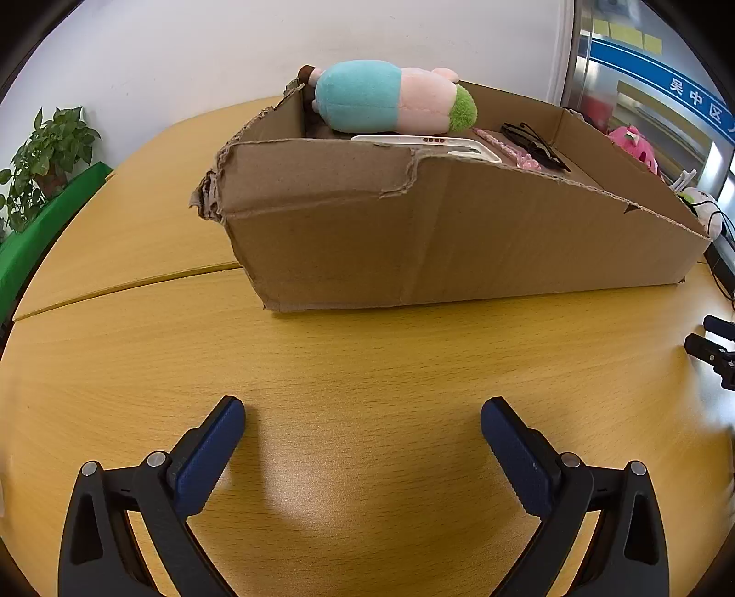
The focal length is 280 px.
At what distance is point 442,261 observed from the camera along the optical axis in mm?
117

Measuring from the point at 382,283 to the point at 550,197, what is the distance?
8.3cm

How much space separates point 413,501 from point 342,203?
11.8cm

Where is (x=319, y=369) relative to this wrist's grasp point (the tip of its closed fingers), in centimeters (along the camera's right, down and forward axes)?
(-2.2, -0.6, 0.6)

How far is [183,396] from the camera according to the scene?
0.125 meters

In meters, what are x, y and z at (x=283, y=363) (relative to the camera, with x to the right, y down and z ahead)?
(-0.041, 0.026, 0.138)

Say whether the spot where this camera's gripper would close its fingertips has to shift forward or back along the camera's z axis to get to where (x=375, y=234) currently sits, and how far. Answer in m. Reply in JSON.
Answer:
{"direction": "back", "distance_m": 0.031}

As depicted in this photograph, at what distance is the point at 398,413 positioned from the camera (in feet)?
0.401

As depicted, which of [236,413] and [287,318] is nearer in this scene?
[236,413]

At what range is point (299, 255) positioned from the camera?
0.107 meters

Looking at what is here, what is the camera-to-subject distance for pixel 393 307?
0.157m

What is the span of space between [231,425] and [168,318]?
104mm

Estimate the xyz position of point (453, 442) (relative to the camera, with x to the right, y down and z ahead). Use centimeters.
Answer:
(4.0, 5.9, 11.2)

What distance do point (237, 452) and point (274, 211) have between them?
10.4cm

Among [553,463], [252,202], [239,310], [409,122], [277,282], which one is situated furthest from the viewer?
[409,122]

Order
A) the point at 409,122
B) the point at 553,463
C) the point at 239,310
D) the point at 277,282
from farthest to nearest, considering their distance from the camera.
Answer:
the point at 409,122, the point at 239,310, the point at 277,282, the point at 553,463

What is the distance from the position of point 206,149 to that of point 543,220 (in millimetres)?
467

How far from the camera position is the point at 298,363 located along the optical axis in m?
0.138

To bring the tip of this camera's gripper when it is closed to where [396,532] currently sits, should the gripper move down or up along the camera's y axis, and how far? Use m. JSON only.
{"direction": "down", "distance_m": 0.056}

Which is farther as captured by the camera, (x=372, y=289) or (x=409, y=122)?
(x=409, y=122)

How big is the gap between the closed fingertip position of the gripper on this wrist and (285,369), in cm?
4.0

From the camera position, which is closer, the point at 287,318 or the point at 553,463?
the point at 553,463

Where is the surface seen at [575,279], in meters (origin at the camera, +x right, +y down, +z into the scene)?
(0.132, -0.020, 0.140)

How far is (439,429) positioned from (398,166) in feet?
0.353

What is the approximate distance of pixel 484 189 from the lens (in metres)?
0.083

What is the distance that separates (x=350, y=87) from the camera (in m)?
0.199

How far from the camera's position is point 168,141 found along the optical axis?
1.487ft
